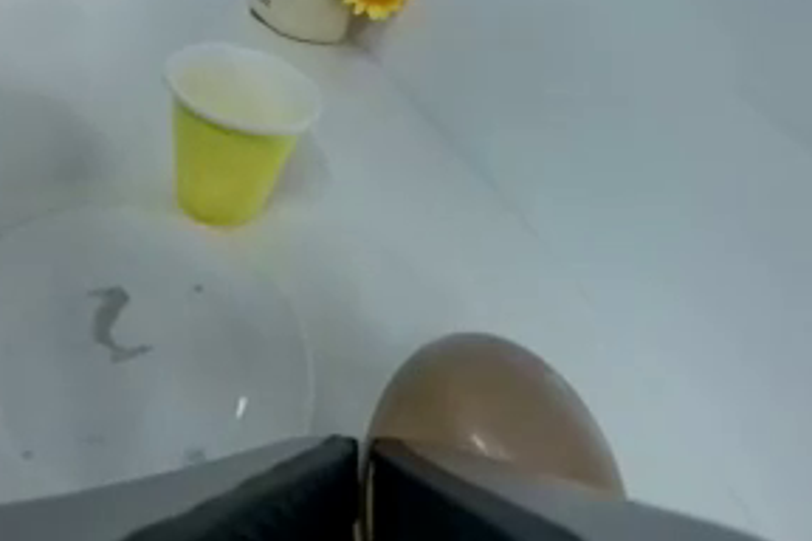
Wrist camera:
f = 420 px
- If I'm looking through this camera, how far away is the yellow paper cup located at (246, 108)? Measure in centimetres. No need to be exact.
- Estimated at 20cm.
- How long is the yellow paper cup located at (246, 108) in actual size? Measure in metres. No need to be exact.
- Roughly 0.09m.
